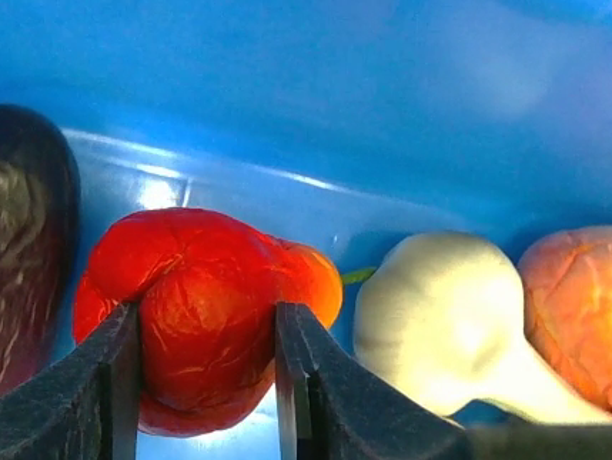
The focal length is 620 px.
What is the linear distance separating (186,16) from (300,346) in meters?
0.069

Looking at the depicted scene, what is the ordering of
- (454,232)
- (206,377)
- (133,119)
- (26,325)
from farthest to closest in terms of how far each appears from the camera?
(454,232) > (133,119) > (26,325) > (206,377)

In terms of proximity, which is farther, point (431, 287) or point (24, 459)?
point (431, 287)

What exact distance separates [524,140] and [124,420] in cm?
12.2

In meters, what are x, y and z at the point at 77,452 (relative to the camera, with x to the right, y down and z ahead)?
(-0.029, 0.028, 0.075)

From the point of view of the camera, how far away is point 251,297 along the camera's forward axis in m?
0.135

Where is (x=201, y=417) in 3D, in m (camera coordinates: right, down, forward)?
(-0.023, 0.041, 0.134)

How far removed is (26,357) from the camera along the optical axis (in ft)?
0.503

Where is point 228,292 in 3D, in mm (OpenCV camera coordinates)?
(-17, 13, 133)

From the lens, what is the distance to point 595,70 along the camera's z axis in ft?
0.415

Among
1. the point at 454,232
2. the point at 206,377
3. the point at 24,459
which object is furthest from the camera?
the point at 454,232

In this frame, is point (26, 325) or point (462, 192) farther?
point (462, 192)

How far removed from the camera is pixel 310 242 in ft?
0.709

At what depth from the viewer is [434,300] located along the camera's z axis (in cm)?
19.8

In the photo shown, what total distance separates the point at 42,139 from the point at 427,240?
0.403ft

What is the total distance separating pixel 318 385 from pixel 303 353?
0.015 metres

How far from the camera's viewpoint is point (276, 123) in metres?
0.181

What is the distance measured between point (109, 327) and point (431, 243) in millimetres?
118

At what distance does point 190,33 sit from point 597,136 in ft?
0.329

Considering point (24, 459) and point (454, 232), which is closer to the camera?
point (24, 459)

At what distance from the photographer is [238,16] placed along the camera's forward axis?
0.121 metres

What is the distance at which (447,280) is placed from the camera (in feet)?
0.652

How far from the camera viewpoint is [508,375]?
7.79 inches
